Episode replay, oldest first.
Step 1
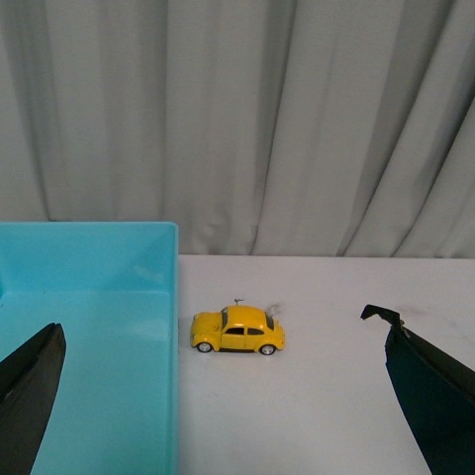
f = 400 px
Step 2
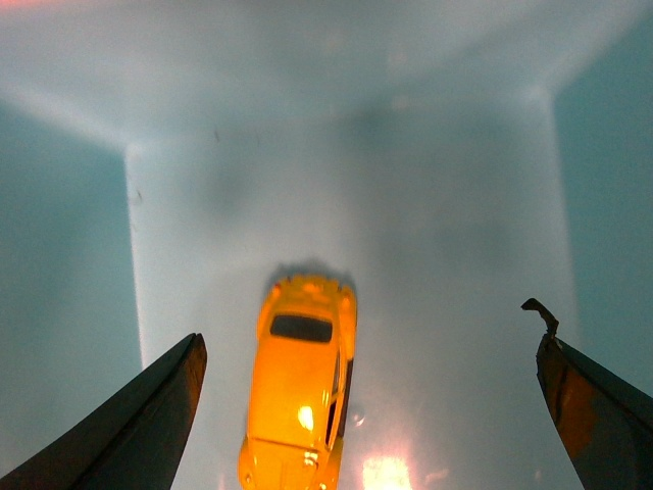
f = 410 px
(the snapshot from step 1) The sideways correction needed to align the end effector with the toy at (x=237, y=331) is 2 inches to the right.
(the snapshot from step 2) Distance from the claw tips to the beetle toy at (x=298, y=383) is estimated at 3 inches.
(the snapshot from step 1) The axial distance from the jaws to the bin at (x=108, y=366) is 9 inches.
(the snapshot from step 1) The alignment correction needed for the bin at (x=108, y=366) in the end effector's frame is 3 inches to the left and 10 inches down.
